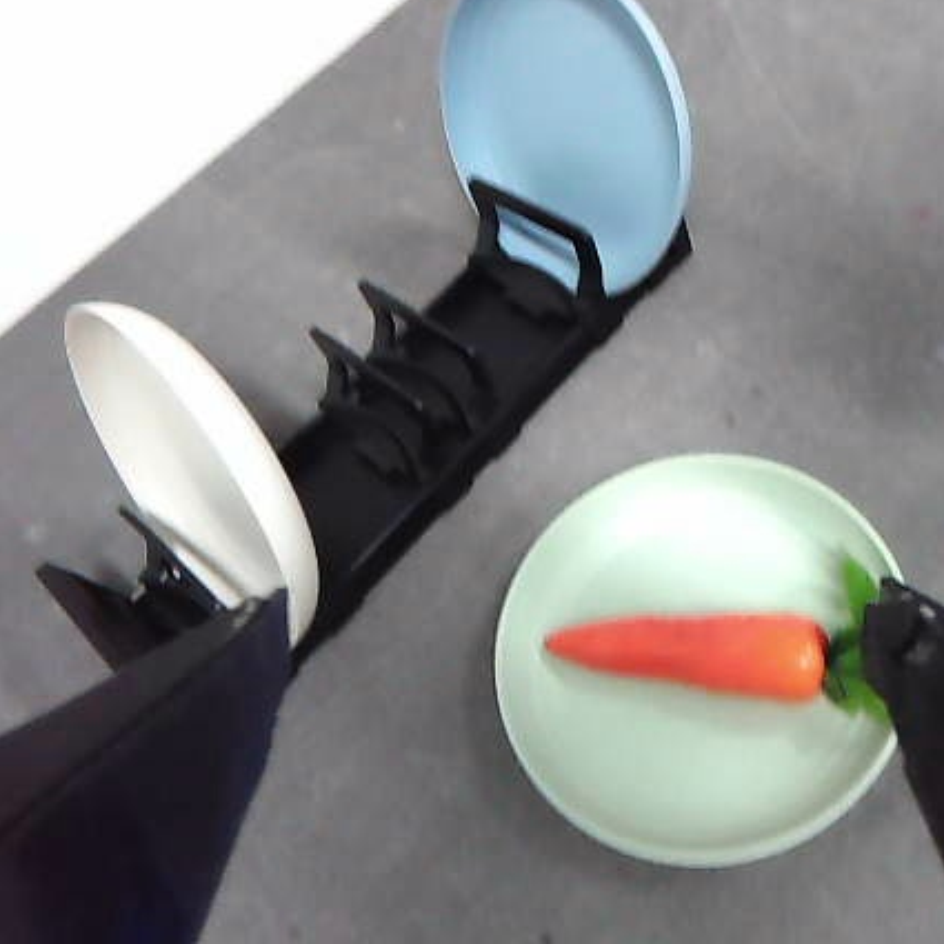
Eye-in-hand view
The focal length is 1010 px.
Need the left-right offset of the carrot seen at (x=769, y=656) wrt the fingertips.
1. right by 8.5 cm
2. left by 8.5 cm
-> 1
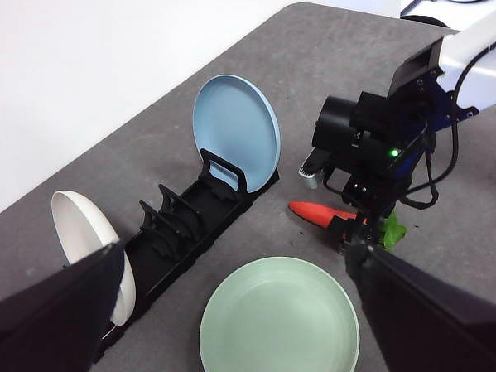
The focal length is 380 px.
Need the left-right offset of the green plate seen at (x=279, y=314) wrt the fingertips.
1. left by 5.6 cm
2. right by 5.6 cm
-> 2
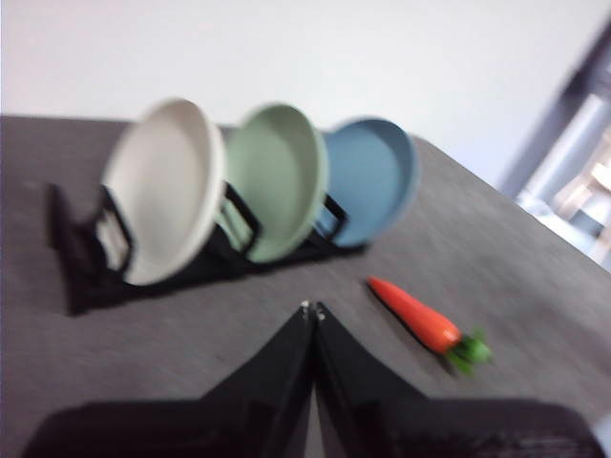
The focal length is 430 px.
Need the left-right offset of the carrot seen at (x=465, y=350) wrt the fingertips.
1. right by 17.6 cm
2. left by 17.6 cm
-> 1
